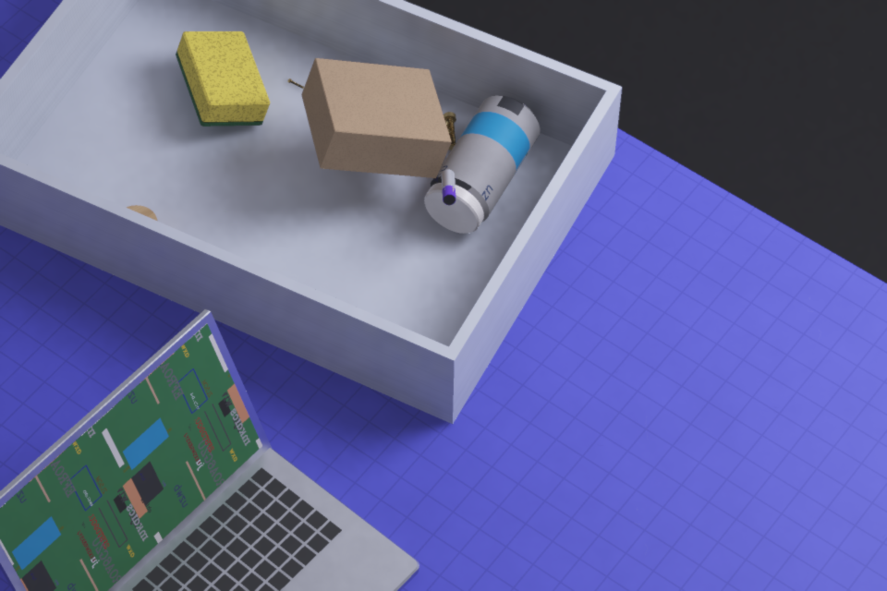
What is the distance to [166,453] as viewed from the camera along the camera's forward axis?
2547 mm

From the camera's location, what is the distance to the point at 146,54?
2.961 m

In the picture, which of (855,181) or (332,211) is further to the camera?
(855,181)

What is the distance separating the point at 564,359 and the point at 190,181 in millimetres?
469

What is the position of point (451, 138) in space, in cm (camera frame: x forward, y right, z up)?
(288.0, 0.9, 17.6)

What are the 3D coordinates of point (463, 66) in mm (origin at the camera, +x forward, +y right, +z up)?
(2876, 22, 255)

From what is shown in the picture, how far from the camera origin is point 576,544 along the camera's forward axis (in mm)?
2604

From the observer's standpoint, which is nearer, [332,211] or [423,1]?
[332,211]

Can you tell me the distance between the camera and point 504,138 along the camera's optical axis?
280.9cm

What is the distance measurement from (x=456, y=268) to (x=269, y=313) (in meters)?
0.227

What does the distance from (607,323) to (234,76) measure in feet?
1.663

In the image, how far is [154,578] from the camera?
100.85 inches

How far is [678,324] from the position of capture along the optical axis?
9.051ft

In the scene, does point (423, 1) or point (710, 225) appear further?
point (423, 1)

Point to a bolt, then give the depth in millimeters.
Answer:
(450, 126), 2891 millimeters

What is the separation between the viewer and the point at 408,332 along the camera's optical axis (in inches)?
102.52

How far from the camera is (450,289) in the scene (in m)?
2.778

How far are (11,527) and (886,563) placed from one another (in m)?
0.870

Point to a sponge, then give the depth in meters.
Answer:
(222,78), 2.868 meters
